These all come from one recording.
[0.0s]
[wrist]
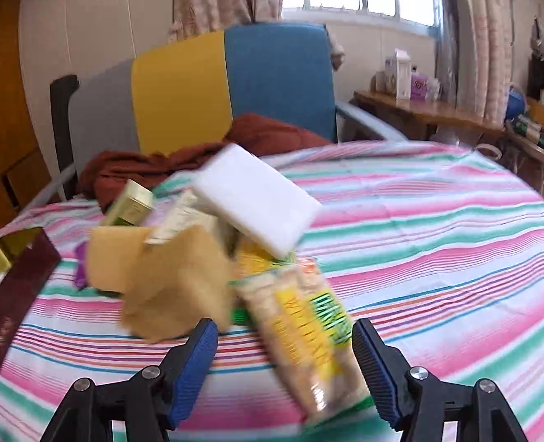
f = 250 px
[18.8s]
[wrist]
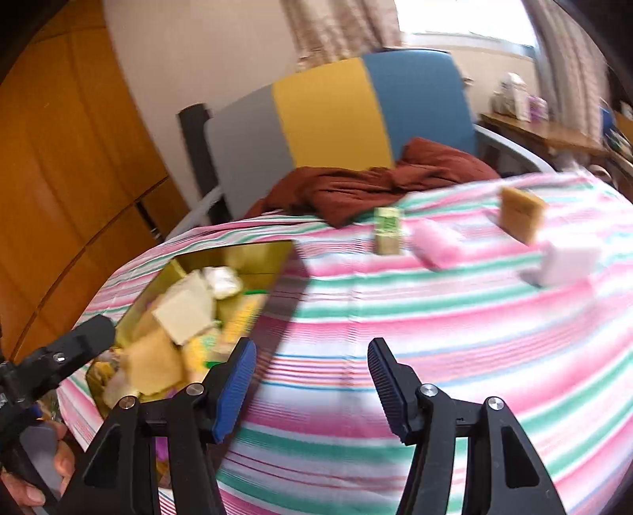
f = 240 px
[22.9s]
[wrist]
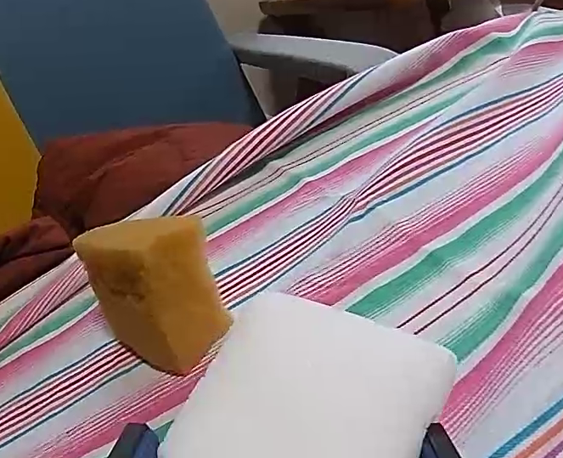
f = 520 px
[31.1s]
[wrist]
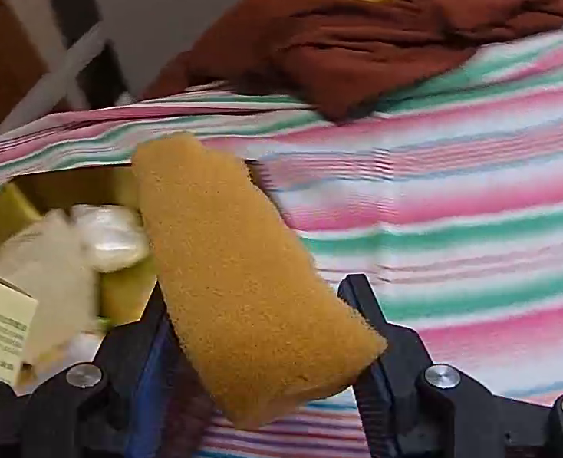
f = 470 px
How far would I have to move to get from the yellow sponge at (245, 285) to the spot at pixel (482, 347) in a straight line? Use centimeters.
roughly 15.1 cm
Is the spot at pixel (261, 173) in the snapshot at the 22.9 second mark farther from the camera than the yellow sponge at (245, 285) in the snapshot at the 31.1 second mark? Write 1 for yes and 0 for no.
1
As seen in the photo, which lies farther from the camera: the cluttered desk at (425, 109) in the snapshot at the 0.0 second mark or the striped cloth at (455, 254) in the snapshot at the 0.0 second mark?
the cluttered desk
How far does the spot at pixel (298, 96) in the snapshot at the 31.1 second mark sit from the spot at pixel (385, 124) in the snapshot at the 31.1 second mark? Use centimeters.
roughly 9.3 cm
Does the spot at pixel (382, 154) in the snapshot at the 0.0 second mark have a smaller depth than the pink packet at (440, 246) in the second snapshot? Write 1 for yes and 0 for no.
0
